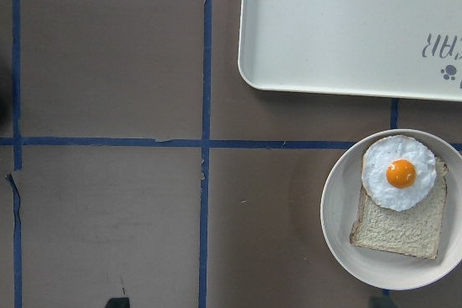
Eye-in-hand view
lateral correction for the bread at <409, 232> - 231 millimetres to the right.
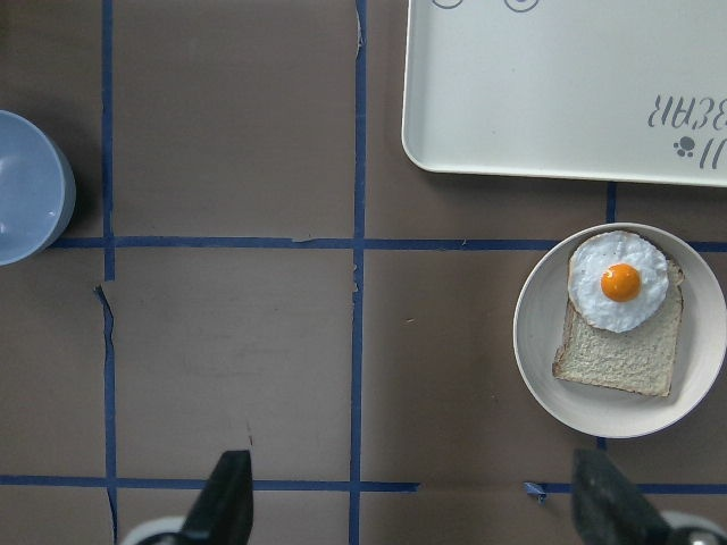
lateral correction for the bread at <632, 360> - 237 millimetres to the right.
